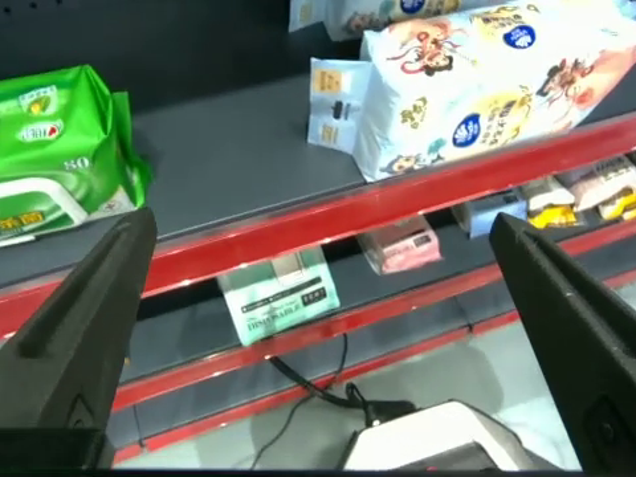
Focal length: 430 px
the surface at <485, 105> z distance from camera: 342 mm
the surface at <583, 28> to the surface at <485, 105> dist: 85 mm
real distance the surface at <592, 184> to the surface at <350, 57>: 660 mm
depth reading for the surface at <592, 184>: 878 mm
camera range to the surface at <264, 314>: 709 mm
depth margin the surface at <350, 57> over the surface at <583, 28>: 120 mm
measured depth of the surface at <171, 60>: 440 mm
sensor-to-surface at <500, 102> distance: 348 mm
